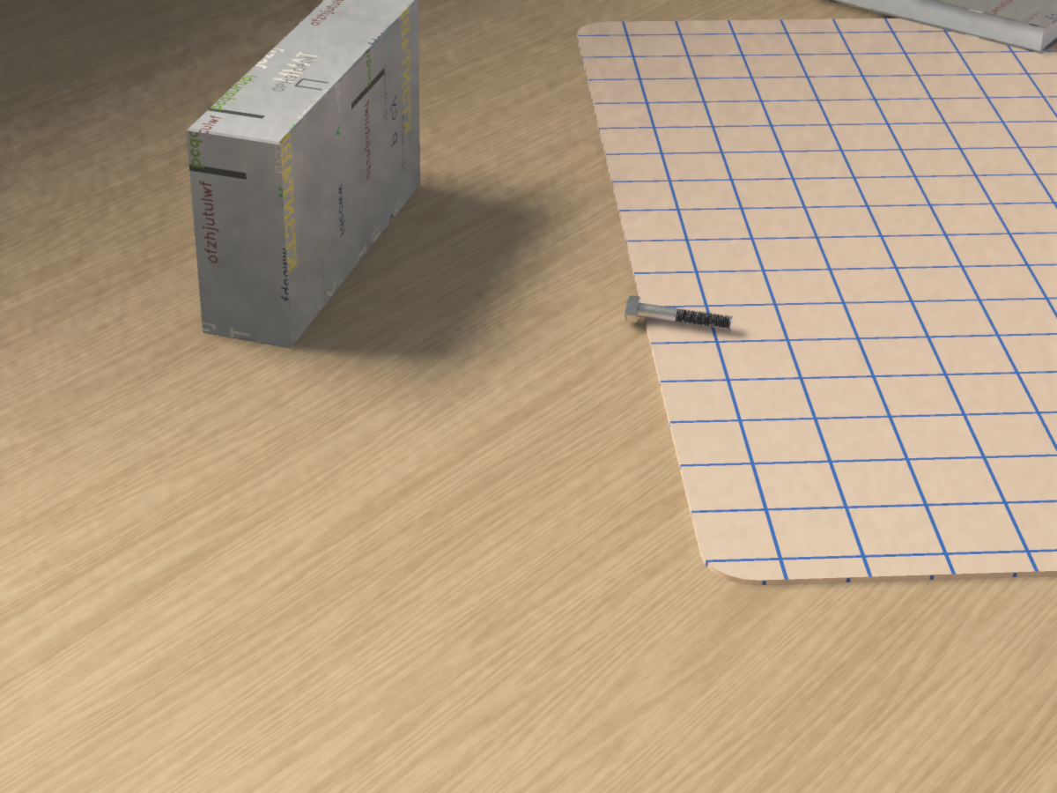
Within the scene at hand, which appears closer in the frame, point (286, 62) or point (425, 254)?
point (286, 62)

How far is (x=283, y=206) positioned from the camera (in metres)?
0.778

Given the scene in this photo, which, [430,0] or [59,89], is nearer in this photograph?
[59,89]

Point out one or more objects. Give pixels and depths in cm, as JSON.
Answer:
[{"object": "box", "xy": [305, 167], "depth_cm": 79.3}]

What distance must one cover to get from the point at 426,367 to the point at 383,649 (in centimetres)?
17.4

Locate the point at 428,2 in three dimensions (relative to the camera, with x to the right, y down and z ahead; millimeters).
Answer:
(-56, -219, 1127)

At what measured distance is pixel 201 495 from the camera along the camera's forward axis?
0.727 metres

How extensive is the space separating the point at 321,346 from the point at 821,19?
42.5cm

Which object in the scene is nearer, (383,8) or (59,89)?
(383,8)

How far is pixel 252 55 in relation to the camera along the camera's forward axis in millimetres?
1060

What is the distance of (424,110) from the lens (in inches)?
39.61

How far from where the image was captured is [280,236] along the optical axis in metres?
0.785

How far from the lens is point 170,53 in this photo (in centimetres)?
106.1

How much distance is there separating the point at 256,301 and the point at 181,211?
12.5 centimetres

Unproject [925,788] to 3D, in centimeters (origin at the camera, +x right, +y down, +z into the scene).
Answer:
(11.9, 11.7, 60.7)

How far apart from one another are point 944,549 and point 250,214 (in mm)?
292

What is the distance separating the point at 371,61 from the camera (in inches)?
33.23

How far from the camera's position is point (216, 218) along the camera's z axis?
790 mm
